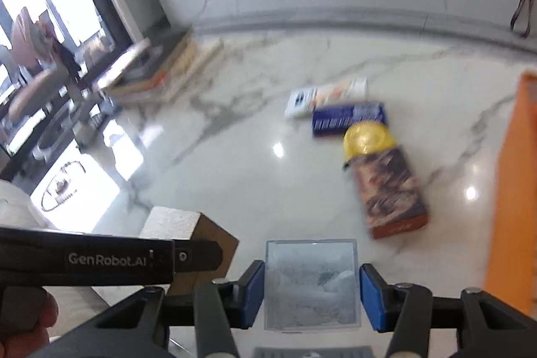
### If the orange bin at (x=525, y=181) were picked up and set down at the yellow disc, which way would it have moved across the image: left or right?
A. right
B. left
B

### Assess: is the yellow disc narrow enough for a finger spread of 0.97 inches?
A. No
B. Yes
A

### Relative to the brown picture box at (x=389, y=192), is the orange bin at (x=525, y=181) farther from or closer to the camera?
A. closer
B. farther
A

